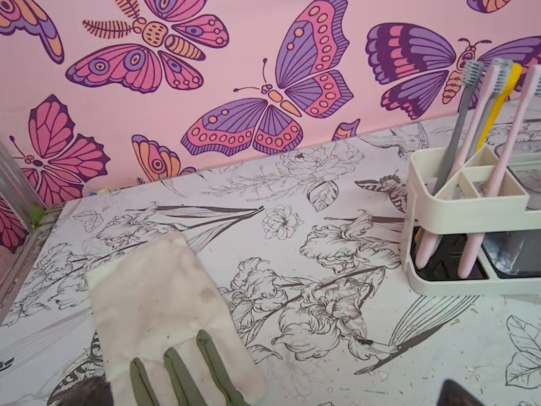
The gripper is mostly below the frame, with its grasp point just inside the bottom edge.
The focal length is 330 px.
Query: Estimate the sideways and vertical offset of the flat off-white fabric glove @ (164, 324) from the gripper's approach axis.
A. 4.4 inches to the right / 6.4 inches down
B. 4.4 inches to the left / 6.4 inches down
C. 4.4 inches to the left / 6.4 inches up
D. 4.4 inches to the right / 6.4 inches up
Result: B.
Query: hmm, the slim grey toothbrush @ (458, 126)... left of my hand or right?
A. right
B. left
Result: A.
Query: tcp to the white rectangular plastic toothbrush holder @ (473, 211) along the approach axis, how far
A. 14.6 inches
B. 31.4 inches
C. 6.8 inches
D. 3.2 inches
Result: C.
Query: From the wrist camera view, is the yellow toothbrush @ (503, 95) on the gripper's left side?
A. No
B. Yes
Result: A.
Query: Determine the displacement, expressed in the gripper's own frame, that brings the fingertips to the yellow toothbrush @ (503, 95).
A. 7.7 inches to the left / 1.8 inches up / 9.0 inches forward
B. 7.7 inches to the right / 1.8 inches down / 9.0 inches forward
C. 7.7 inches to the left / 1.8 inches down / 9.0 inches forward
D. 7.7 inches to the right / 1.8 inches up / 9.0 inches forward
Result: D.
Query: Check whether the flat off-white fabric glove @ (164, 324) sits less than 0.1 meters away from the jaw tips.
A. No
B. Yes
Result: A.
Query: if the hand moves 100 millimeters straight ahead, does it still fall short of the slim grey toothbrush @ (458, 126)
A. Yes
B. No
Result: A.
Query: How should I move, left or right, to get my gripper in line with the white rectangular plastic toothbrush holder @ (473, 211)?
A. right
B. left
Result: A.
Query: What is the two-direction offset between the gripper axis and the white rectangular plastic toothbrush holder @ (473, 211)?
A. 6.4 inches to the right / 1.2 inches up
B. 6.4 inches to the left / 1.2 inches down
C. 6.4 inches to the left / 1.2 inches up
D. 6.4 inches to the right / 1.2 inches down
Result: D.
